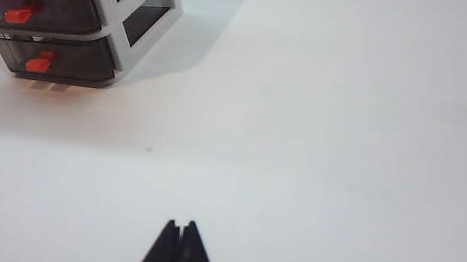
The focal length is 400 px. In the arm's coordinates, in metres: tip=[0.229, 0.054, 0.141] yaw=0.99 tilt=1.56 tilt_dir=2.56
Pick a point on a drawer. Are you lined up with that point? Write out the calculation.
Drawer: at (61, 6)
Going straight down, the gripper lands: below the image
Error right in the image ≈ -0.129 m
Error up in the image ≈ 0.246 m
Image right, in the arm's axes = (cos(yaw), sin(yaw)) = (cos(0.99), sin(0.99)) = (0.549, 0.836)
Image up, in the arm's axes = (-sin(yaw), cos(yaw)) = (-0.836, 0.549)
Move = error right · image right + error up · image up = -0.129 · (0.549, 0.836) + 0.246 · (-0.836, 0.549) = (-0.276, 0.027) m
New position = tip + move = (0.229, 0.054) + (-0.276, 0.027) = (-0.047, 0.081) m
Length of the move = √((-0.276)² + 0.027²) = 0.277 m
Lined up (within 0.02 m)? 0.277 ≥ 0.02, so no
